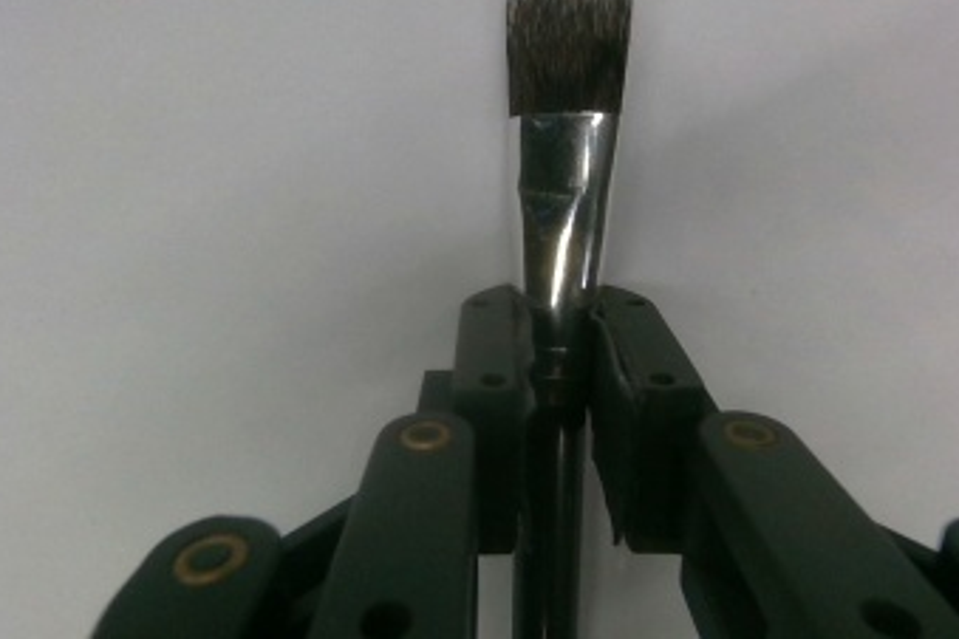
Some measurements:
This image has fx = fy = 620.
the silver ferrule aperture needed (inches) ... 0.4
the silver ferrule length estimate (inches) ... 1.2
